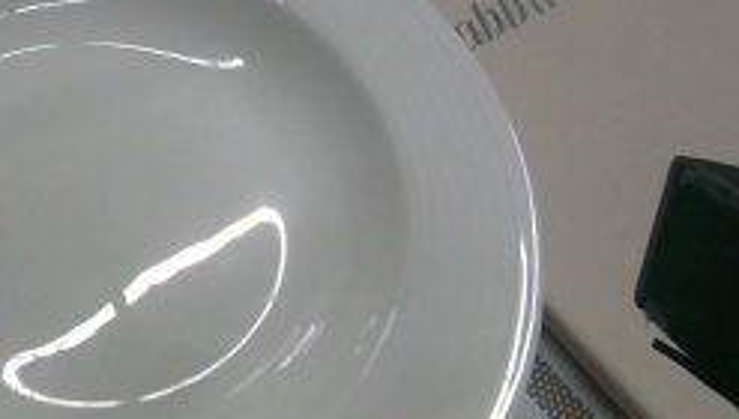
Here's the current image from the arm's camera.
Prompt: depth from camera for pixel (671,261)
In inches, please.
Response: 3.4

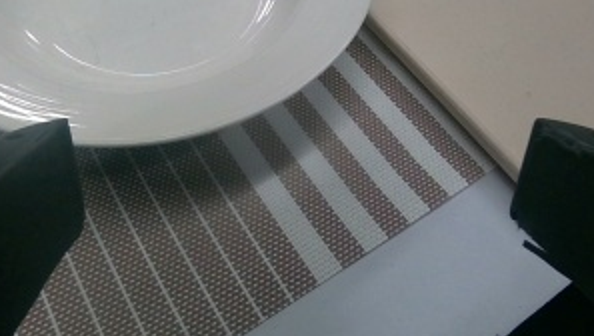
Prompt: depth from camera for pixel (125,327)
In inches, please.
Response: 5.7

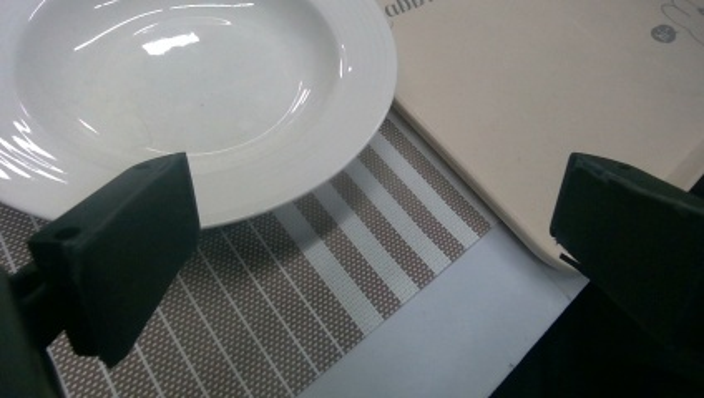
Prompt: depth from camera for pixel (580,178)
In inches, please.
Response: 3.1

